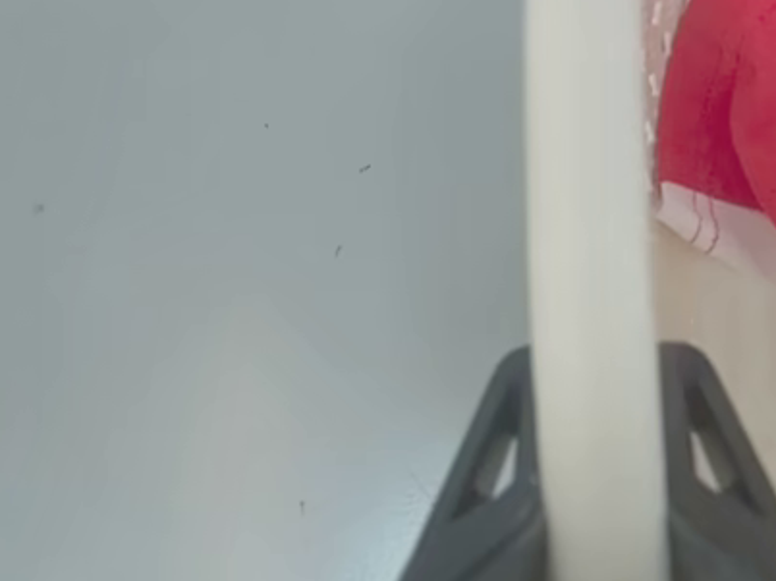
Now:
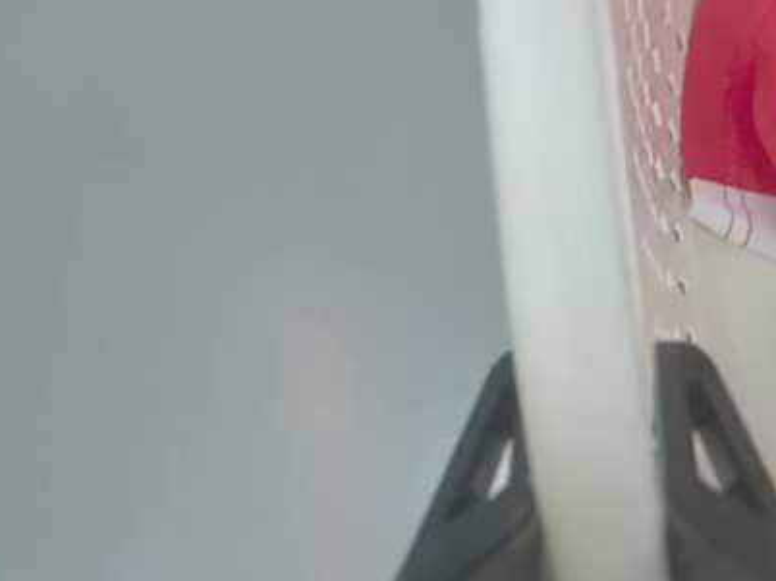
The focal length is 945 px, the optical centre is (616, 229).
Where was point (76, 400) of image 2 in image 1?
out of view
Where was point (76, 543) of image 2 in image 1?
out of view
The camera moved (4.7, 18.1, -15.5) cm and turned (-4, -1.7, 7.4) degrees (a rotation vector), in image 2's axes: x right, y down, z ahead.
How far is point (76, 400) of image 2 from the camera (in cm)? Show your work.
In image 1: out of view, so can't triangulate
Depth by eye ~ 39.0 cm
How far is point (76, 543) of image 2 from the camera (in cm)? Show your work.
In image 1: out of view, so can't triangulate
Depth by eye ~ 38.8 cm
